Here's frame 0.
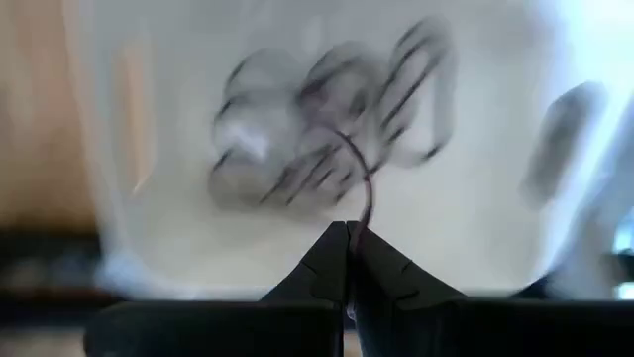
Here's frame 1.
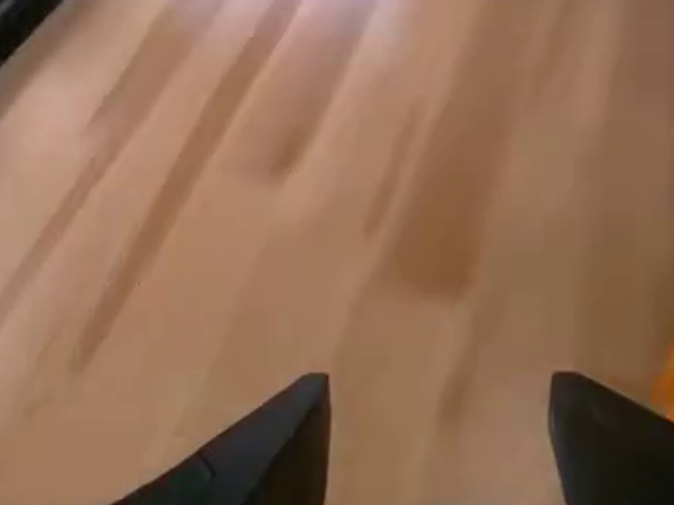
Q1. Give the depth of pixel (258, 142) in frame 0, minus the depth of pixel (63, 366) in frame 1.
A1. -5.2 cm.

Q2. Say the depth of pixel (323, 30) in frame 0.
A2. 17.4 cm.

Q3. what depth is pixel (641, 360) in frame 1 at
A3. 22.5 cm.

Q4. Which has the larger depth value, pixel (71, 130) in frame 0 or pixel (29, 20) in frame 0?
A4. Pixel (71, 130) in frame 0.

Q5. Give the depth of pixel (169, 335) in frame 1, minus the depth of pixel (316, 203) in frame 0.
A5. 3.3 cm.

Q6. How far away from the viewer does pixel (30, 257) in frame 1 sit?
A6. 28.0 cm.

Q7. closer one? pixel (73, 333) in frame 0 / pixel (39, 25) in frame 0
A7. Pixel (39, 25) in frame 0.

